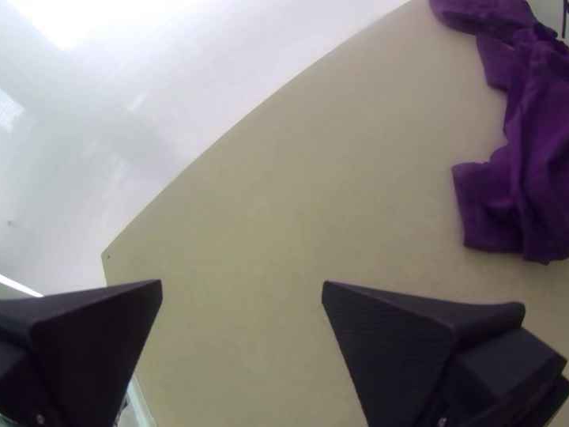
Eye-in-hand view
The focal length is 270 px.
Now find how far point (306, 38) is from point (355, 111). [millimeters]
roughly 330 mm
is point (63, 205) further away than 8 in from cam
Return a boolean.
True
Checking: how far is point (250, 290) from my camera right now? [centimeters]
I'd say 32.3 cm.
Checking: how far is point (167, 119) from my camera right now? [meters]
Close to 0.523 m.
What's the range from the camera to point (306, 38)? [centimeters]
I'd estimate 57.1 cm.
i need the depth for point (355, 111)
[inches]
Maybe 15.4 in.
